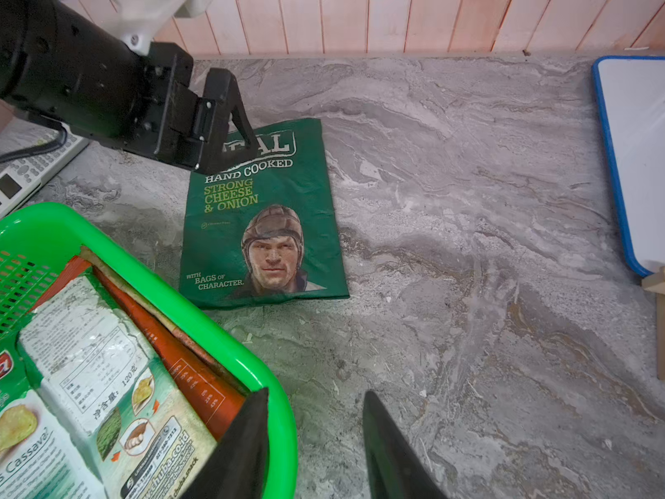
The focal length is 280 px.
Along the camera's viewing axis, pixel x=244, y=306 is 29.9 centimeters out.
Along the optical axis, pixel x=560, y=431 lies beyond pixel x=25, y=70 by 12.6 centimeters.
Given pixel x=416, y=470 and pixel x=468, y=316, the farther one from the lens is pixel x=468, y=316.
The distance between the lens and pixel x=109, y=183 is 40.3 centimeters.
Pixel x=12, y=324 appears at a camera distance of 29.3 centimeters.
